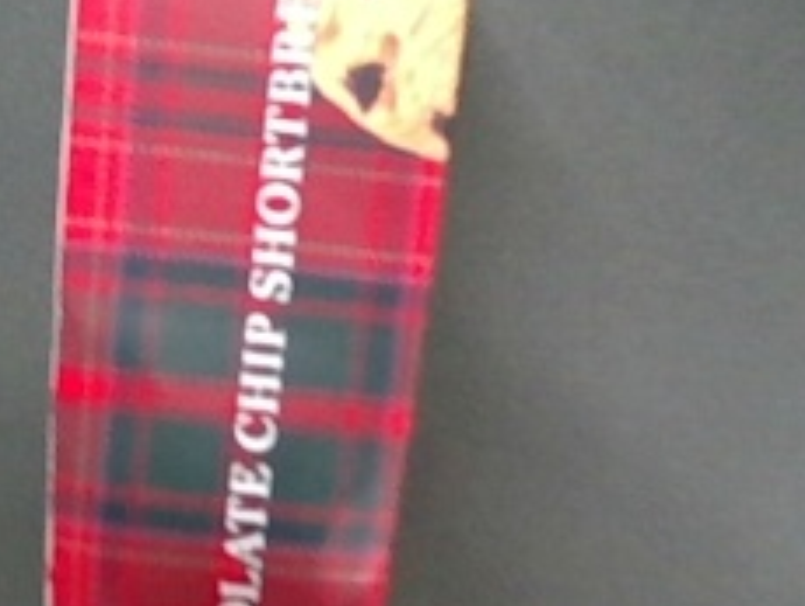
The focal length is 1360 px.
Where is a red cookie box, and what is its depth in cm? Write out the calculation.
Pixel: (236, 551)
Endpoints: (47, 560), (390, 579)
Size in pixels = √((390 - 47)² + (579 - 560)²) = 344 px
Physical size ≈ 3.8 cm
Depth = focal length · physical size / size in pixels = 1360 · 3.8 / 344 = 15.0 cm
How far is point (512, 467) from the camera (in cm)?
23.5
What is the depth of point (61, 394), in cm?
14.5
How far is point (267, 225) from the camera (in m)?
0.140
